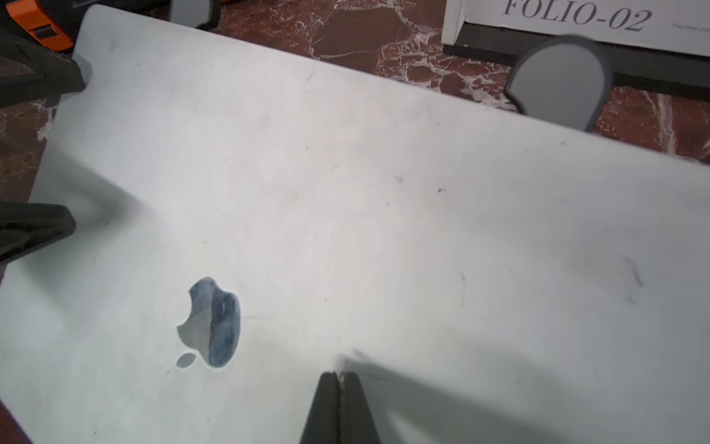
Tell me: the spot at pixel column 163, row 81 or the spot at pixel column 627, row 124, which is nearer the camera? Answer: the spot at pixel column 163, row 81
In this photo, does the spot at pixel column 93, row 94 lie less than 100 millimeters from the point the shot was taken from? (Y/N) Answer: N
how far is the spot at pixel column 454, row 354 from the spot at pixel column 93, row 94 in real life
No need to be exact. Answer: 208 millimeters
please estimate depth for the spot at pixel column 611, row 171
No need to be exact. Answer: 89 millimeters
